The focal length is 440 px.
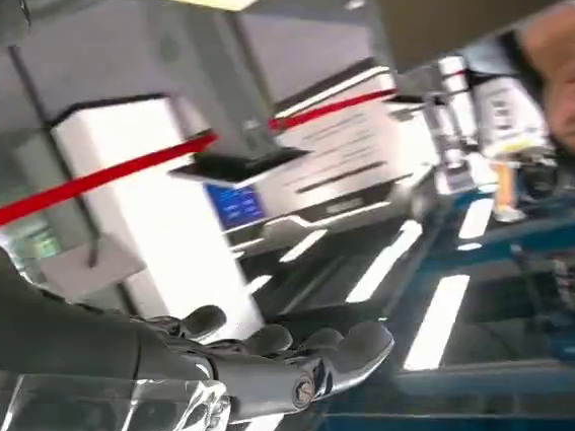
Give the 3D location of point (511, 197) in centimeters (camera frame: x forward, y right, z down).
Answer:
(209.3, 105.7, -8.5)

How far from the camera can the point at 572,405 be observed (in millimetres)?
2112

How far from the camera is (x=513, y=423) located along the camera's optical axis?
214.6 cm

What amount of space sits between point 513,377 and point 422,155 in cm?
319.2

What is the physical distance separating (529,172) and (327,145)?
3205 millimetres

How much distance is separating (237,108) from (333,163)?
369.2 centimetres

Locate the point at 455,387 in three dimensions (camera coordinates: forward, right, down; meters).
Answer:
(2.529, 0.976, 1.003)

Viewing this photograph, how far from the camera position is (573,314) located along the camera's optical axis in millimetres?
2097

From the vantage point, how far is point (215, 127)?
1611 mm

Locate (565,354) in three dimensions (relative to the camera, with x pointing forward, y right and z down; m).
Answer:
(2.124, 1.347, 0.676)

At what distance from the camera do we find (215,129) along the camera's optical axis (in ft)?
5.293

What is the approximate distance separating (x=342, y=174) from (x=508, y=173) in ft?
10.432

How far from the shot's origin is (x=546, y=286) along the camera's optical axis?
7.270ft

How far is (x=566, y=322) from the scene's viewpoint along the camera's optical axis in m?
2.116

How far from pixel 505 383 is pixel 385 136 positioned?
3.276 metres

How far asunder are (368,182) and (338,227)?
64.3 cm

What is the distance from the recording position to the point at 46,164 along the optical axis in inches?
95.50

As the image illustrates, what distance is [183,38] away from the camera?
153.5 centimetres
